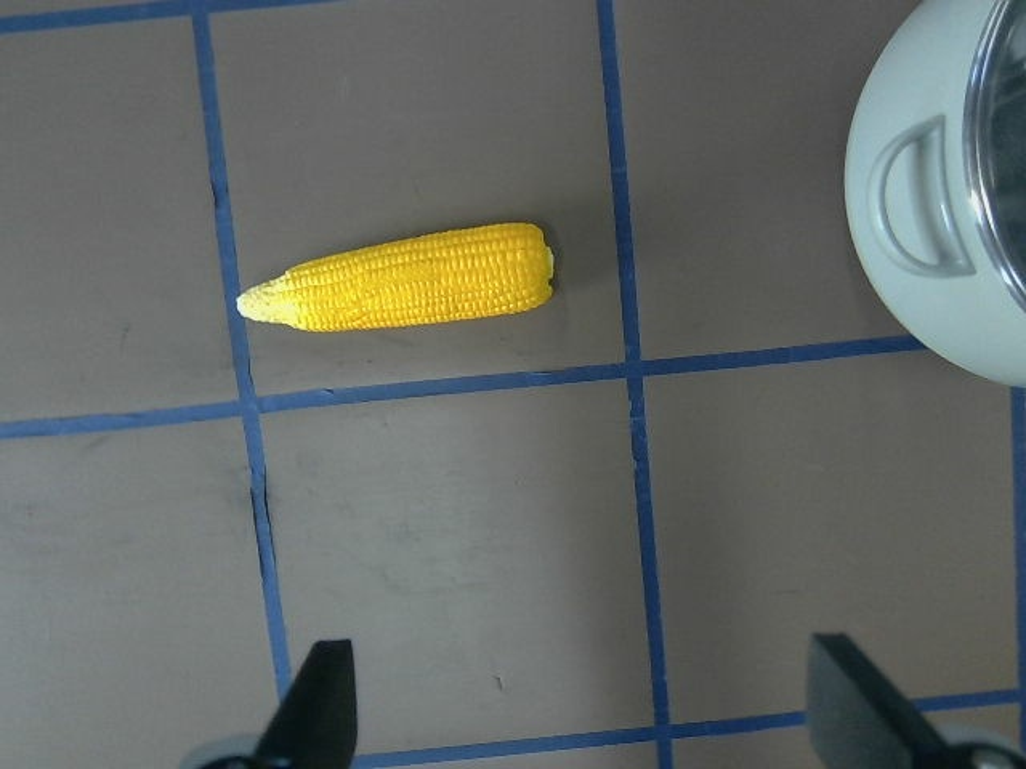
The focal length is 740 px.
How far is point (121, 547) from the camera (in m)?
0.462
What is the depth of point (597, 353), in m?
0.455
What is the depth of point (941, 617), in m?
0.473
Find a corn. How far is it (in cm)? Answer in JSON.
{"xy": [478, 271], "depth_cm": 40.6}
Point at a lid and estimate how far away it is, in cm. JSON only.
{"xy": [999, 225], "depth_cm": 32.2}
